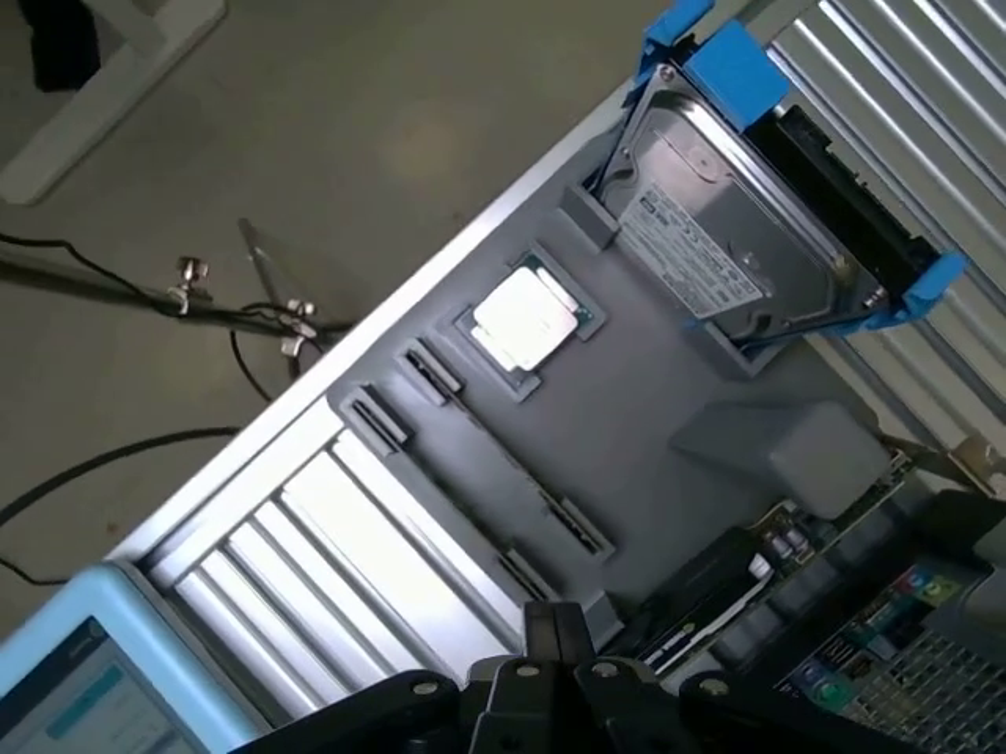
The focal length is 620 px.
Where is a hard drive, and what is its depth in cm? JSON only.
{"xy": [708, 212], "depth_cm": 21.4}
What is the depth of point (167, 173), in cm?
120.3
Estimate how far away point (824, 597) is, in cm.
32.7
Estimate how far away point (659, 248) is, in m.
0.273
